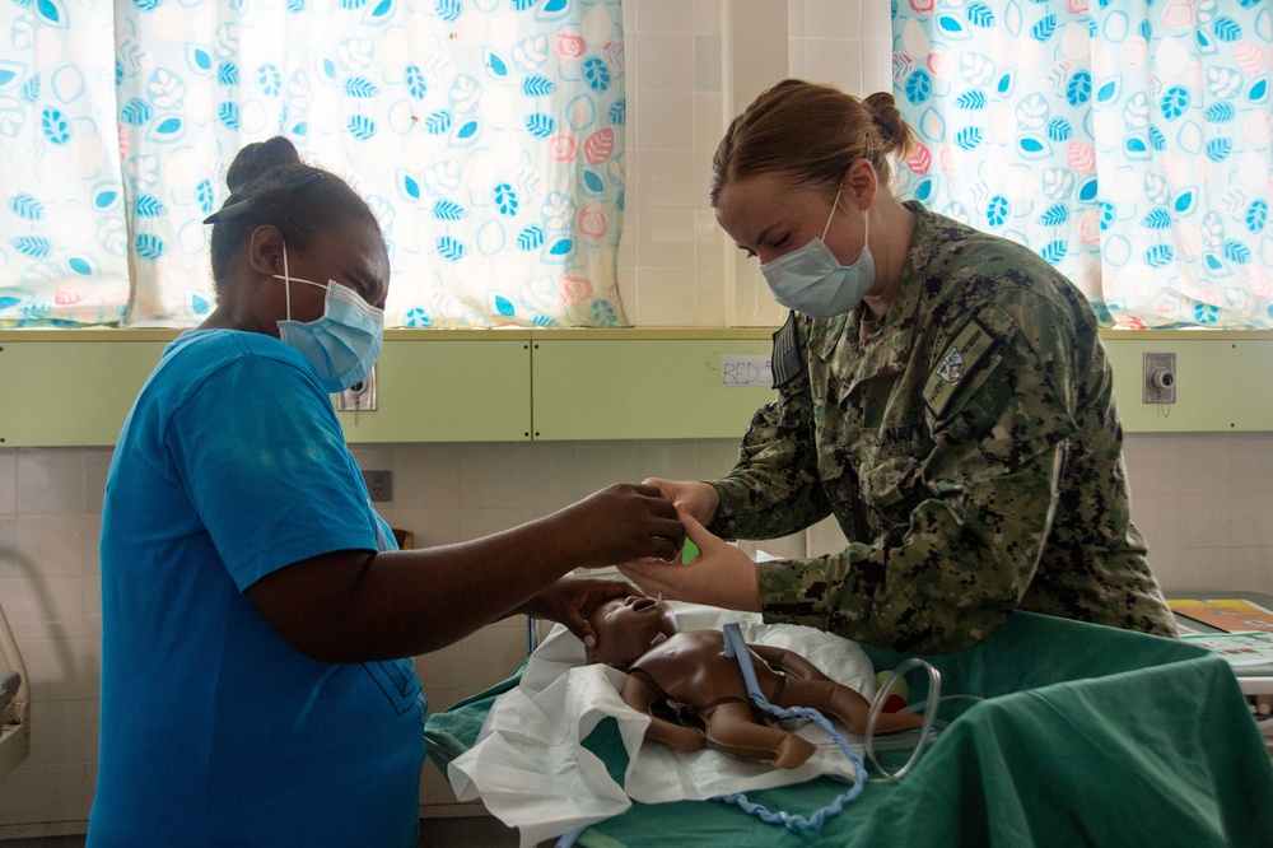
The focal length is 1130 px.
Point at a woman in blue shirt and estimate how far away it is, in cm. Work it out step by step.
Position in the image: (293, 555)
Edge pixels: (273, 840), (318, 173)
Span in pixels = √((318 − 273)² + (840 − 173)²) = 669 px
True span ≈ 71.4 cm
Depth = focal length × true span / span in pixels = 1130 × 71.4 / 669 = 120.6 cm
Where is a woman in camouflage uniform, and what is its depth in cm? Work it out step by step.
Position in the image: (907, 409)
Edge pixels: (773, 88), (998, 623)
Span in pixels = √((998 − 773)² + (623 − 88)²) = 580 px
True span ≈ 70.9 cm
Depth = focal length × true span / span in pixels = 1130 × 70.9 / 580 = 138.1 cm
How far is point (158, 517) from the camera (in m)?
1.20
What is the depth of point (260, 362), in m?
1.20
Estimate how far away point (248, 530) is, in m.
1.14
